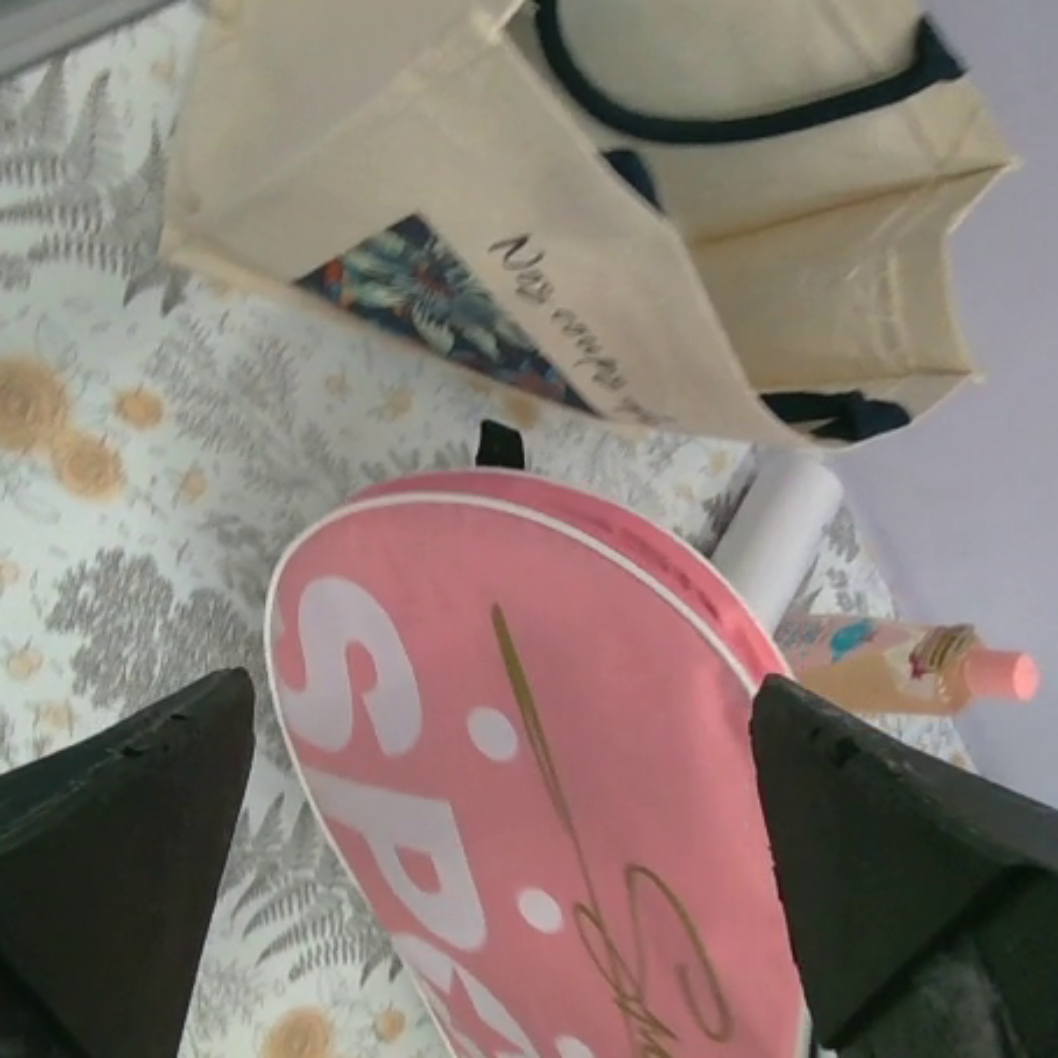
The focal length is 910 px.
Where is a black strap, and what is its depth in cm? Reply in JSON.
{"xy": [933, 64], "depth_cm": 40.4}
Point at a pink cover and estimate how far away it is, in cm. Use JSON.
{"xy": [518, 674], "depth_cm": 28.4}
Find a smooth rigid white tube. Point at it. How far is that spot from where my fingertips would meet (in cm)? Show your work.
Where the fingertips would meet: pixel (497, 686), depth ≈ 14.9 cm
Smooth rigid white tube: pixel (767, 548), depth ≈ 64.3 cm
Forward = object depth − fingertip depth = 64.3 − 14.9 = 49.4 cm
Right of the fingertips ≈ 18.5 cm
Down from the fingertips ≈ -3.3 cm
Total distance = √(forward² + right² + down²) = √(49.4² + 18.5² + (-3.3)²) = 52.9 cm
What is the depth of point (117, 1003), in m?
0.096
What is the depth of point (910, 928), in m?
0.089
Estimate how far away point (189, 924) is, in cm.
11.9
